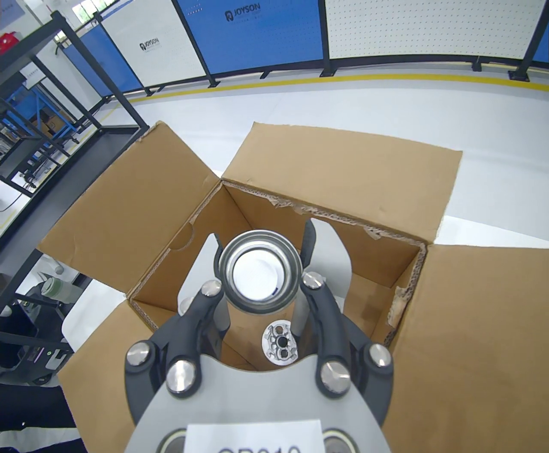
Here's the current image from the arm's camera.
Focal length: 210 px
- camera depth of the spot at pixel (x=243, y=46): 208.4cm.
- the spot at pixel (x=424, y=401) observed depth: 14.4cm.
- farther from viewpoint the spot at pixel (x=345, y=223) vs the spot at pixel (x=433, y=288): The spot at pixel (x=345, y=223).
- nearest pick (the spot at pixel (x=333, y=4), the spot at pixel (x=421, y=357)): The spot at pixel (x=421, y=357).
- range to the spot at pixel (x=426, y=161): 22.8cm.
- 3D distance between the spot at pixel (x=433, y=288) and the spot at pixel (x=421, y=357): 5.7cm.
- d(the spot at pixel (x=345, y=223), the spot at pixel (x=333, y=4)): 221.0cm.
